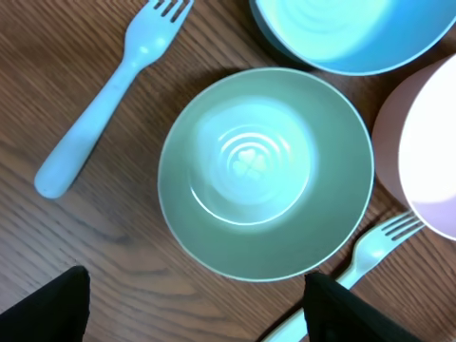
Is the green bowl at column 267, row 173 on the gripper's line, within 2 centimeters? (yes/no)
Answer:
no
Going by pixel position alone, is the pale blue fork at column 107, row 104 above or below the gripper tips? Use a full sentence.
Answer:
In the 2D image, the pale blue fork at column 107, row 104 is above the gripper tips.
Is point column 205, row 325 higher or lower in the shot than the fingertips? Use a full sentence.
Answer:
In the shot, point column 205, row 325 appears lower than the fingertips.
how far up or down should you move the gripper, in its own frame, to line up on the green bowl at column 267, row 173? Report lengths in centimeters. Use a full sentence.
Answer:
The up/down move of the end effector in its own frame that lines it up with the green bowl at column 267, row 173 is 2.2 centimeters down.
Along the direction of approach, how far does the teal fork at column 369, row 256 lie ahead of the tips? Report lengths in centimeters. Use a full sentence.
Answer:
The approach-axis offset between the TCP and the teal fork at column 369, row 256 is 10.5 centimeters.
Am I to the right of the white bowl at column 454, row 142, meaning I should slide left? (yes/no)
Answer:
no
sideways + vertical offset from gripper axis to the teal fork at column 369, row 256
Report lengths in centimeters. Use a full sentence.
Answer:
To center the teal fork at column 369, row 256 on the tool axis, the gripper moves 12.6 centimeters right and 8.3 centimeters down.
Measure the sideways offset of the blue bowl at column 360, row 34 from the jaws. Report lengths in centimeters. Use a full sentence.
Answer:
To line the gripper up with the blue bowl at column 360, row 34, it needs to move 10.5 centimeters right.
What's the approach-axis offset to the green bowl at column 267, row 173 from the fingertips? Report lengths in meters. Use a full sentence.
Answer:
The axial distance from the jaws to the green bowl at column 267, row 173 is 0.120 meters.
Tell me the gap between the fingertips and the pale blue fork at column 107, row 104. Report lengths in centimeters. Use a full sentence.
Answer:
The distance separating the pale blue fork at column 107, row 104 from the fingertips is 13.7 centimeters.
